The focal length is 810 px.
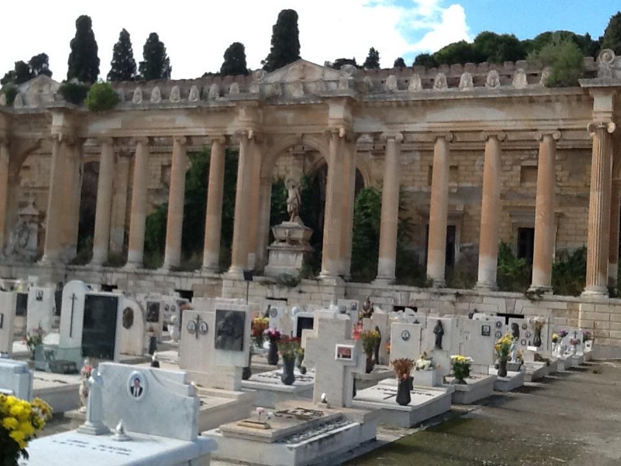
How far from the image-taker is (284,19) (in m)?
51.5

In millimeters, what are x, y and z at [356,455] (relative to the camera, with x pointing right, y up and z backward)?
(547, -2634, -9602)

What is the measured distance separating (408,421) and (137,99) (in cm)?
2461

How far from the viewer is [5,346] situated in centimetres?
1449

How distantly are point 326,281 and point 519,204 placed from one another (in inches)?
466

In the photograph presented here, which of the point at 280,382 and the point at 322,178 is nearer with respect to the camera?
the point at 280,382

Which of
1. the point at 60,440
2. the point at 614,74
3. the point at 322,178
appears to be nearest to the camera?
the point at 60,440

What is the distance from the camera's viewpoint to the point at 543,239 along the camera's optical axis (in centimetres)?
2681

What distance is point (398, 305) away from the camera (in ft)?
91.4

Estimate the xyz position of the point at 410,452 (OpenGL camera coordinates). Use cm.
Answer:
(122, -268, -992)

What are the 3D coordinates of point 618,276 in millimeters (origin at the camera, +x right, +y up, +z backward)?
(10943, -1550, -28844)

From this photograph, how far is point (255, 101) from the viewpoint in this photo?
30.2 m

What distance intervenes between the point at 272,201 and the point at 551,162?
13645 millimetres

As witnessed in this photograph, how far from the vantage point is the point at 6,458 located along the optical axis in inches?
200

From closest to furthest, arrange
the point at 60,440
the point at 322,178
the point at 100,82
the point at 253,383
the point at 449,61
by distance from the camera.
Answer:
1. the point at 60,440
2. the point at 253,383
3. the point at 100,82
4. the point at 322,178
5. the point at 449,61

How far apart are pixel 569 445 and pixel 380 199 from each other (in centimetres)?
2473

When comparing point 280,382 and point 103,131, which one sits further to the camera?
point 103,131

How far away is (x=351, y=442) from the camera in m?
9.92

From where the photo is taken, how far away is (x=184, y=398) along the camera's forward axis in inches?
289

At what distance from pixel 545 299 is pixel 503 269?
4586 mm

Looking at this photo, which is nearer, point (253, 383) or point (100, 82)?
point (253, 383)

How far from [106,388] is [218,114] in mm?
24803

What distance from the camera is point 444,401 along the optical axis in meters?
13.1
